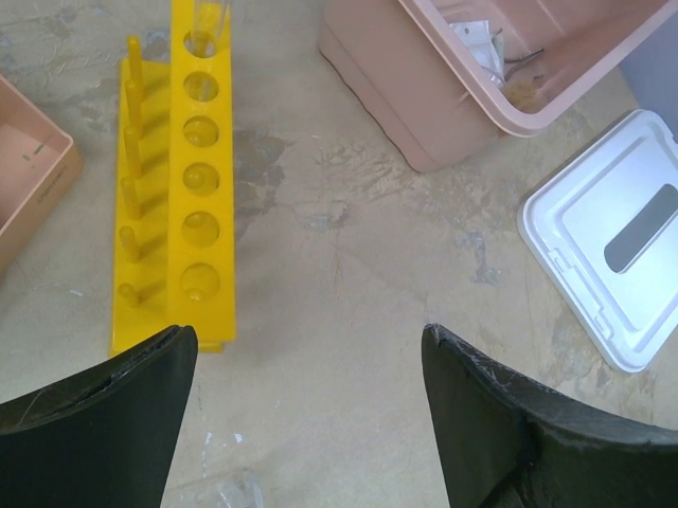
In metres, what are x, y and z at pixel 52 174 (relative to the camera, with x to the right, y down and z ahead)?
(-0.190, -0.053, 0.295)

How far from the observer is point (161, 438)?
11.7cm

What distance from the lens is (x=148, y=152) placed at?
1.114 feet

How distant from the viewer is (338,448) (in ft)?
1.173

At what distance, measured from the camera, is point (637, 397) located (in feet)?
1.574

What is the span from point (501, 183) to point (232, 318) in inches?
13.34

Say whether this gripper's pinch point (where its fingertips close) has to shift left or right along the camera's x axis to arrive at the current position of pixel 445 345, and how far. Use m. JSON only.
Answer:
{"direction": "right", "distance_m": 0.039}

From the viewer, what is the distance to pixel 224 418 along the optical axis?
13.11 inches

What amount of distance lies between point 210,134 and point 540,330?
1.187 feet

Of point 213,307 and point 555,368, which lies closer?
point 213,307

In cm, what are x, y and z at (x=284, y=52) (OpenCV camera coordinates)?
(-5.2, -18.9, 42.6)

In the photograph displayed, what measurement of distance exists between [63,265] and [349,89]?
29.2cm

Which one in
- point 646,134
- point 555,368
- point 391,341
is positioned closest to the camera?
point 391,341

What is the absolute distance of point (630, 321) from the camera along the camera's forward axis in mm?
481

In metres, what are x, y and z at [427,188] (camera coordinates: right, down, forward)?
(0.086, -0.063, 0.446)

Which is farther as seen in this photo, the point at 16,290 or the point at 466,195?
the point at 466,195

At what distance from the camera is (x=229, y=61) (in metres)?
0.302

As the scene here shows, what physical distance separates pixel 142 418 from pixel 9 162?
30.7 cm

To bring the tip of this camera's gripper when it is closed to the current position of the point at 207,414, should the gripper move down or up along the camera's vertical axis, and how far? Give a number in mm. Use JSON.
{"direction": "down", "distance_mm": 91}

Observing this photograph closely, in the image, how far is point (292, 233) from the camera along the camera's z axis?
0.386 m

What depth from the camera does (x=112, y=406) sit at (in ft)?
0.295

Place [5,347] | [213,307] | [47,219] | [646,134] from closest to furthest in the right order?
[213,307]
[5,347]
[47,219]
[646,134]

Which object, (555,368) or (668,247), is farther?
(668,247)

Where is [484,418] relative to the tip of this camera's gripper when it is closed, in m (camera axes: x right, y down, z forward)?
(0.040, 0.007, -0.057)

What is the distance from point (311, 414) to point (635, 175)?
0.469 m

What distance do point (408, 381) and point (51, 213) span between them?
12.20 inches

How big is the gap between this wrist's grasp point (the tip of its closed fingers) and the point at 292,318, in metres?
0.224
